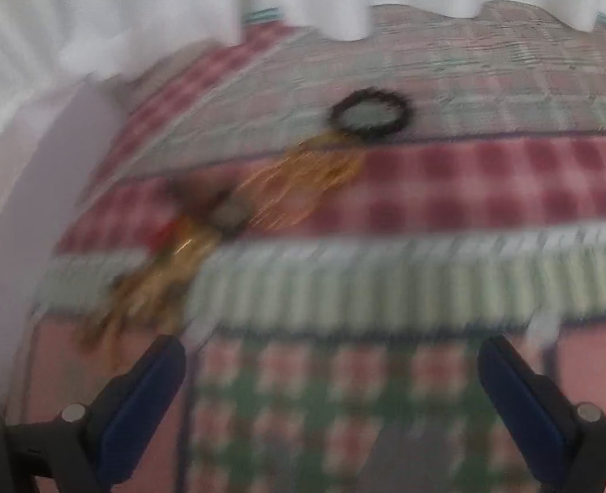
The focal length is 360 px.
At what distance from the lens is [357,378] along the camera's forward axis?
0.214 m

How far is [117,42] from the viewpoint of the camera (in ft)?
1.488

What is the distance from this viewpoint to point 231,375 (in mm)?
240

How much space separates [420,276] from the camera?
0.231 metres

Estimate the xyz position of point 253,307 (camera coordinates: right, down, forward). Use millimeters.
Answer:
(-37, 45, 260)

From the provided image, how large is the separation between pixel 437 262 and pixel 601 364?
0.140 metres

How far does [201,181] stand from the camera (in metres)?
0.339

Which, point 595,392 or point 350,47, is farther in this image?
point 350,47

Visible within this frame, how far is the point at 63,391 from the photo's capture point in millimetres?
279

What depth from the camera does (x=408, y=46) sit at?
346mm

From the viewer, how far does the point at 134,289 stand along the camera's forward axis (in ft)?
0.942

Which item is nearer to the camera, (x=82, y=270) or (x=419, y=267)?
(x=419, y=267)

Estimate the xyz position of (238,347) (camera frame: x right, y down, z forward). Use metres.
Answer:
(-0.048, 0.073, 0.248)

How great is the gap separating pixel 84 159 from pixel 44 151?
64 millimetres

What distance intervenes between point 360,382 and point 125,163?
375 millimetres

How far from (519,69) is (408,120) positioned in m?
0.148

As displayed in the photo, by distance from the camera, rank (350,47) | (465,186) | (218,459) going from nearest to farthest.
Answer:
(218,459) → (465,186) → (350,47)

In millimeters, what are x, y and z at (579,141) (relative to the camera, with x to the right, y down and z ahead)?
(240, -90, 231)

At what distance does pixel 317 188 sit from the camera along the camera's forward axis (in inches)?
11.35

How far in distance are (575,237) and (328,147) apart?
8.55 inches

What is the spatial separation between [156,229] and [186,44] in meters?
0.372

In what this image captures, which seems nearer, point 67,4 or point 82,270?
point 82,270

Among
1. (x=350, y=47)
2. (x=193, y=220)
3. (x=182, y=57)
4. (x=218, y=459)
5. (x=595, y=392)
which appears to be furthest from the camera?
(x=182, y=57)
